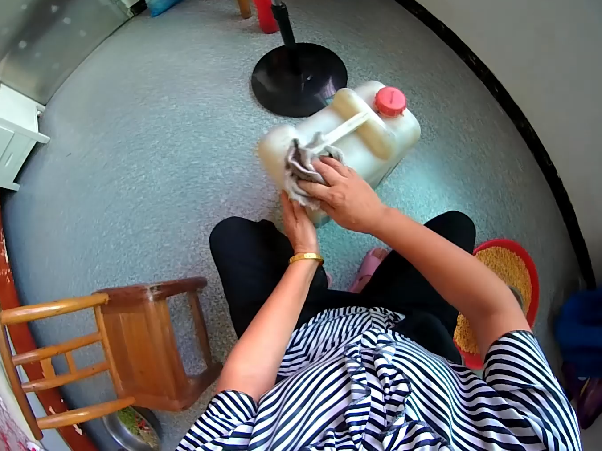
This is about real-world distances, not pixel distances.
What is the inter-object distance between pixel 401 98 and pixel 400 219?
0.881ft

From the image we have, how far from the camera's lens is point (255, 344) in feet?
1.14

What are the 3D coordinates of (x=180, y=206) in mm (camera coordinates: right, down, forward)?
(-430, -70, 911)

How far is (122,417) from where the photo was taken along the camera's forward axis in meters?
0.78

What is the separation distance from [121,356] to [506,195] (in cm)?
142.1

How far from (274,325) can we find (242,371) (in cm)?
8.3

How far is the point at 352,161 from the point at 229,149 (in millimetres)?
549

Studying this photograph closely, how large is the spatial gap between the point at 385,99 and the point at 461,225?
315mm

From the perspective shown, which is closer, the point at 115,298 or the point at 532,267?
the point at 115,298

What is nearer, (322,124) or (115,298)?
(322,124)

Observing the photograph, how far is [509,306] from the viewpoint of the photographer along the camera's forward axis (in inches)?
10.04

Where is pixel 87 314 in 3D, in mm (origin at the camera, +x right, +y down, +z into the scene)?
(-936, 383, 883)

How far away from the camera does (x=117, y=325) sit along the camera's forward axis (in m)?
0.59

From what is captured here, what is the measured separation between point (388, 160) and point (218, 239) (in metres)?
0.37

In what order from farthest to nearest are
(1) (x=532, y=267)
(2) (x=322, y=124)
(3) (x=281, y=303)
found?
(1) (x=532, y=267), (2) (x=322, y=124), (3) (x=281, y=303)

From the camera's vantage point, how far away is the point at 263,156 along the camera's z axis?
19.35 inches

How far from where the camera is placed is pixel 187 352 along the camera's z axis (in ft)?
2.78

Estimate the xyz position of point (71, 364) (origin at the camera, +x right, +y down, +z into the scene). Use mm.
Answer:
(-610, 365, 460)

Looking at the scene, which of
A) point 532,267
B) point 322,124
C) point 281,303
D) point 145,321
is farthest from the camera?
point 532,267

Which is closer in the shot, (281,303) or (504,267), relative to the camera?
(281,303)

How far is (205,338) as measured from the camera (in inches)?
31.81

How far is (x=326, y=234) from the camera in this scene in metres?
0.88

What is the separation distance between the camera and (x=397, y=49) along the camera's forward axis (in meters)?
0.89
